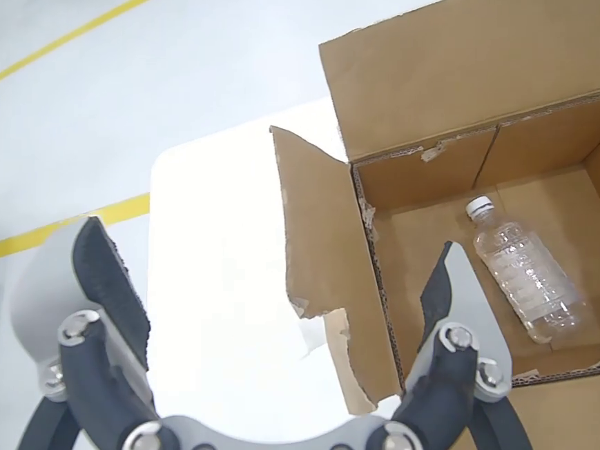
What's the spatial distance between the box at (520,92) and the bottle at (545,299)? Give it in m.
0.233 m
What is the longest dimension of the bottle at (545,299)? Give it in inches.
7.6 in
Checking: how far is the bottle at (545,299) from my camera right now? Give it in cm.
36.5 cm
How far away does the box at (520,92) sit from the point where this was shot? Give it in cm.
30.7 cm
